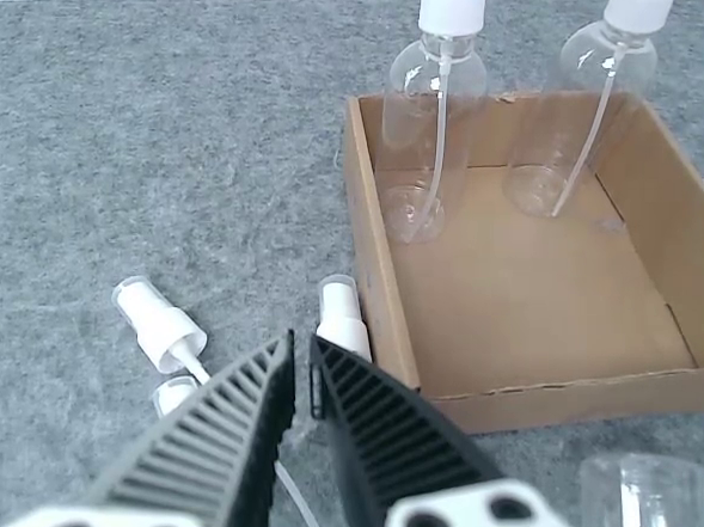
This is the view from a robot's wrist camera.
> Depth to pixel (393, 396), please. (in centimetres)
10.5 centimetres.
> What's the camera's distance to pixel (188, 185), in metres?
0.324 metres.
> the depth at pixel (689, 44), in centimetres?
43.1 centimetres.
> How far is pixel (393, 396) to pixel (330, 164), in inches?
10.0 inches.
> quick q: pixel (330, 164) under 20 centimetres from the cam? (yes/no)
No.
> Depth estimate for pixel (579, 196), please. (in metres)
0.336 metres.
